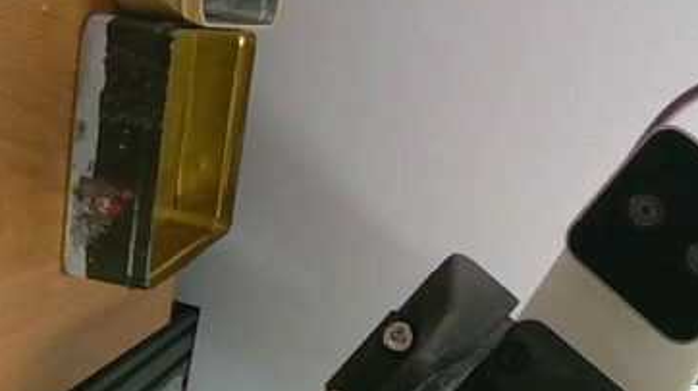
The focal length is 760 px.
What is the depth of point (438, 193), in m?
0.74
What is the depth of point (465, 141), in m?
0.74
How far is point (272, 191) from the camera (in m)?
0.75
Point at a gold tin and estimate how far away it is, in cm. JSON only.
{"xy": [161, 83], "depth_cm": 44.9}
